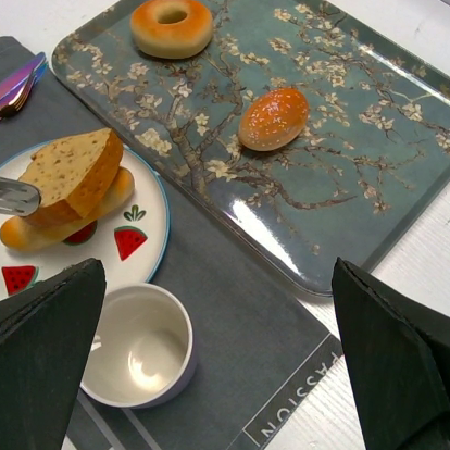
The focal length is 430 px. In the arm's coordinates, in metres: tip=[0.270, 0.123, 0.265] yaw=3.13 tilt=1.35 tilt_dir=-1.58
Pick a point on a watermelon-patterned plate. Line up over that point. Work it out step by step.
Watermelon-patterned plate: pixel (128, 240)
Where the gripper would land: (228, 368)
Error right in the image ≈ -0.098 m
Error up in the image ≈ 0.118 m
Image right, in the arm's axes = (cos(yaw), sin(yaw)) = (cos(3.13), sin(3.13)) = (-1.000, 0.012)
Image up, in the arm's axes = (-sin(yaw), cos(yaw)) = (-0.012, -1.000)
Move = error right * image right + error up * image up = -0.098 * (-1.000, 0.012) + 0.118 * (-0.012, -1.000) = (0.097, -0.119) m
New position = tip + move = (0.270, 0.123) + (0.097, -0.119) = (0.367, 0.004) m
Length of the move = sqrt(0.097^2 + (-0.119)^2) = 0.154 m
Lined up before the move (within 0.02 m)? 0.154 >= 0.02, so no
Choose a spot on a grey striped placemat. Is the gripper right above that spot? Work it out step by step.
Grey striped placemat: pixel (265, 351)
Where the gripper would land: (228, 368)
Error right in the image ≈ 0.033 m
Error up in the image ≈ 0.014 m
Image right, in the arm's axes = (cos(yaw), sin(yaw)) = (cos(3.13), sin(3.13)) = (-1.000, 0.012)
Image up, in the arm's axes = (-sin(yaw), cos(yaw)) = (-0.012, -1.000)
Move = error right * image right + error up * image up = 0.033 * (-1.000, 0.012) + 0.014 * (-0.012, -1.000) = (-0.033, -0.014) m
New position = tip + move = (0.270, 0.123) + (-0.033, -0.014) = (0.237, 0.109) m
Length of the move = sqrt((-0.033)^2 + (-0.014)^2) = 0.036 m
Lined up (within 0.02 m)? 0.036 >= 0.02, so no
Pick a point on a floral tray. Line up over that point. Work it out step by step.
Floral tray: pixel (394, 128)
Where the gripper would land: (228, 368)
Error right in the image ≈ 0.181 m
Error up in the image ≈ 0.253 m
Image right, in the arm's axes = (cos(yaw), sin(yaw)) = (cos(3.13), sin(3.13)) = (-1.000, 0.012)
Image up, in the arm's axes = (-sin(yaw), cos(yaw)) = (-0.012, -1.000)
Move = error right * image right + error up * image up = 0.181 * (-1.000, 0.012) + 0.253 * (-0.012, -1.000) = (-0.184, -0.251) m
New position = tip + move = (0.270, 0.123) + (-0.184, -0.251) = (0.086, -0.128) m
Length of the move = sqrt((-0.184)^2 + (-0.251)^2) = 0.311 m
Lined up before the move (within 0.02 m)? 0.311 >= 0.02, so no
